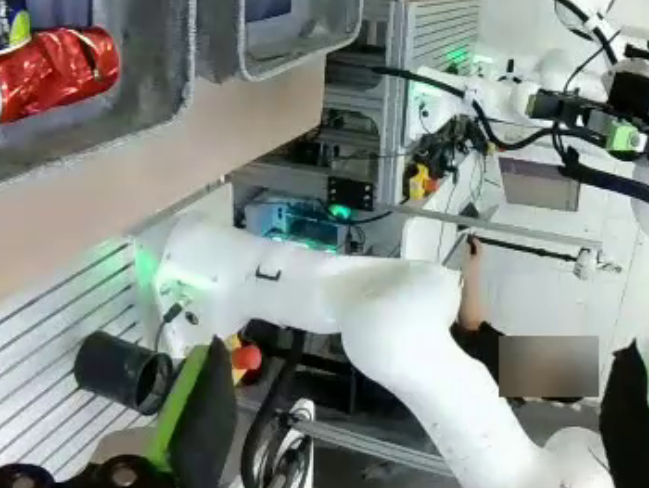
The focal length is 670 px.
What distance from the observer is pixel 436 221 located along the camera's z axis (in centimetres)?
231.1

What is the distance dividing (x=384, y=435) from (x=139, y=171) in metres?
2.254

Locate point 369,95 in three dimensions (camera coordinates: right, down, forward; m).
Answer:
(0.128, -0.426, 1.903)

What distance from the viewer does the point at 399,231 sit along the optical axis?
2081 mm

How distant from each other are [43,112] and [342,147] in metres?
1.752

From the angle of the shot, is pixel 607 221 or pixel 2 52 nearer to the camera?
pixel 2 52

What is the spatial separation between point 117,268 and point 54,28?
449 millimetres

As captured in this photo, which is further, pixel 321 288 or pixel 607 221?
pixel 607 221

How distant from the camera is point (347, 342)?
79.8 centimetres

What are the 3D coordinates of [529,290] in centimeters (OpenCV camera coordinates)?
(113.5, 26.8, 363.4)

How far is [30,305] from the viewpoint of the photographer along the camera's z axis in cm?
71.1

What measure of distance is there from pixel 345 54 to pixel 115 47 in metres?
1.523

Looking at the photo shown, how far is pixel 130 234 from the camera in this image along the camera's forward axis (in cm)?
85.7

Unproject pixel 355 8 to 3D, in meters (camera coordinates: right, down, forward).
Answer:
(0.035, -0.290, 0.797)

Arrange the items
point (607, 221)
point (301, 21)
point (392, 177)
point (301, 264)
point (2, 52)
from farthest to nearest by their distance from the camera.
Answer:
point (607, 221) → point (392, 177) → point (301, 264) → point (301, 21) → point (2, 52)

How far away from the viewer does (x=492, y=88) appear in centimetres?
184.1

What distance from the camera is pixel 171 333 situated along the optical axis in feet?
3.053

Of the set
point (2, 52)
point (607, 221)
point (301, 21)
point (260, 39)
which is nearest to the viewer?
point (2, 52)

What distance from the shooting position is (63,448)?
804mm

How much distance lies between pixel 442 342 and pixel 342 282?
0.151 meters

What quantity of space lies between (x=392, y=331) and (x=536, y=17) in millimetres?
2677

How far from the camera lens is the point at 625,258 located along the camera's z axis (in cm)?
334.7

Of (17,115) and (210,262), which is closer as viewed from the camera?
(17,115)
